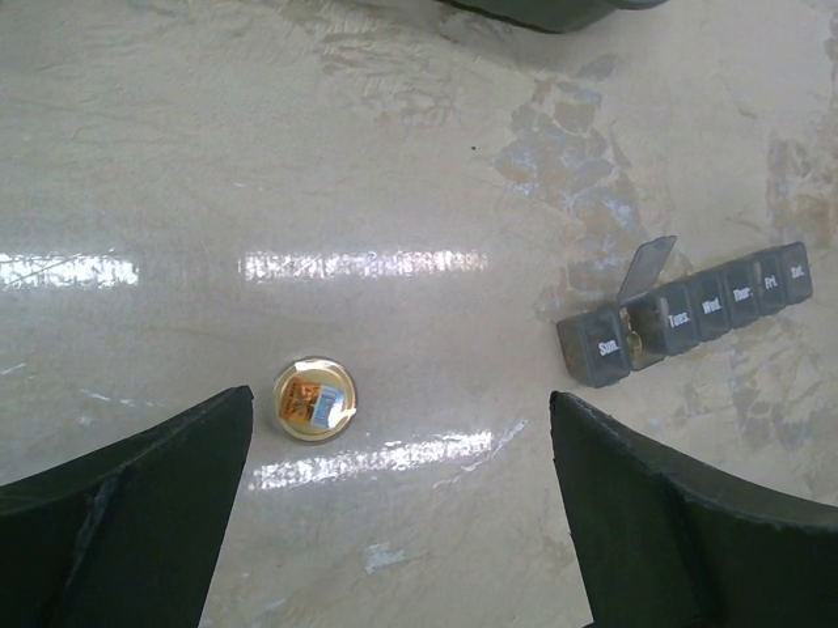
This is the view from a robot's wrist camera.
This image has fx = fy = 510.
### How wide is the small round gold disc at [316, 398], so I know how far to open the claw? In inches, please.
1.4 inches or so.

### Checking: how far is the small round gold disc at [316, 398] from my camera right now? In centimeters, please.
Roughly 22.2 centimeters from the viewpoint.

